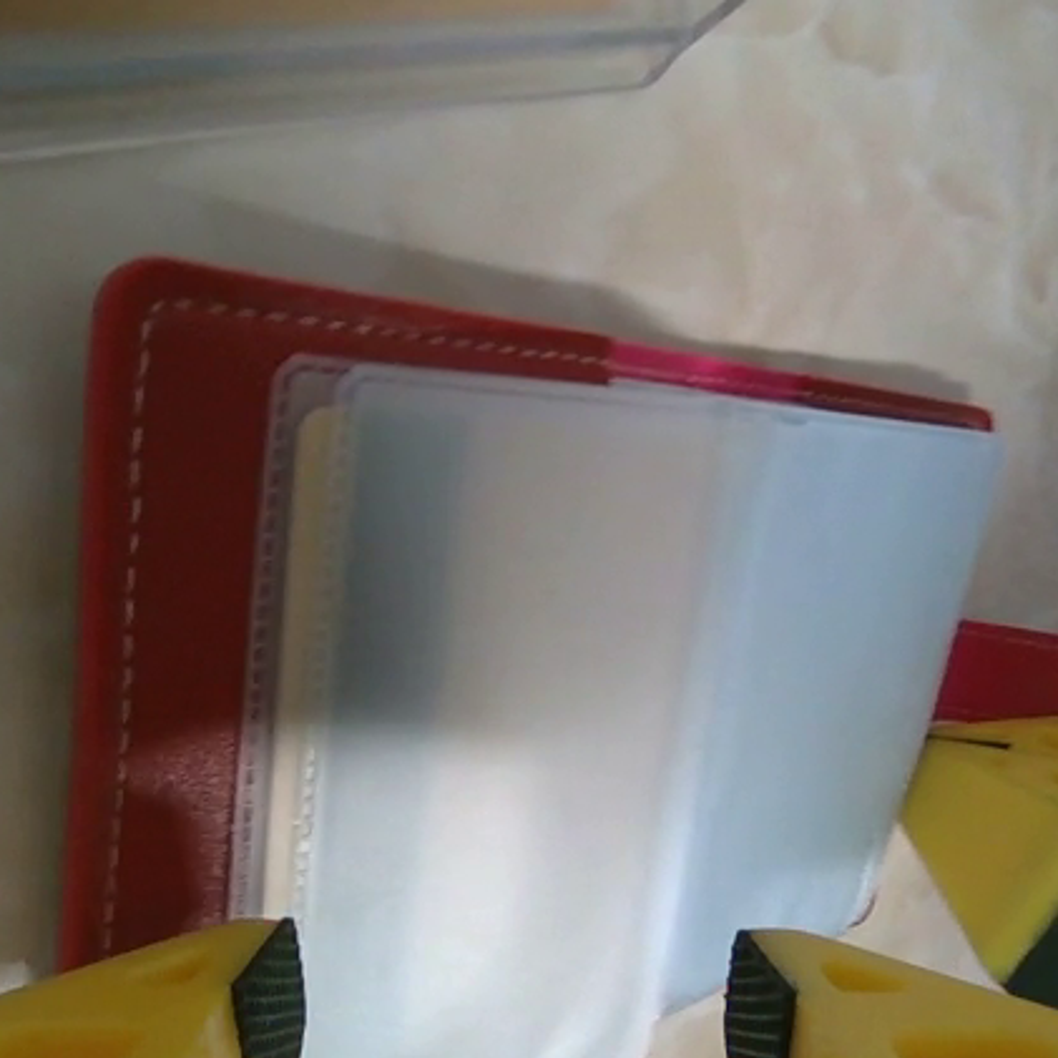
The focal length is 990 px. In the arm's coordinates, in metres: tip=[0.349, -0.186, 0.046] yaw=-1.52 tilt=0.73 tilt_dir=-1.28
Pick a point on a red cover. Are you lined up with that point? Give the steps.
Red cover: pixel (192, 340)
Going straight down, the gripper lands at: (386, 875)
Gap right in the image ≈ -0.016 m
Gap up in the image ≈ 0.058 m
Image right, in the arm's axes = (cos(yaw), sin(yaw)) = (cos(-1.52), sin(-1.52)) = (0.051, -0.999)
Image up, in the arm's axes = (-sin(yaw), cos(yaw)) = (0.999, 0.051)
Move = gap right × image right + gap up × image up = -0.016 × (0.051, -0.999) + 0.058 × (0.999, 0.051) = (0.057, 0.019) m
Goal = tip + move = (0.349, -0.186) + (0.057, 0.019) = (0.406, -0.167) m
Length of the move = √(0.057² + 0.019²) = 0.060 m
Lined up (within 0.02 m)? 0.060 ≥ 0.02, so no
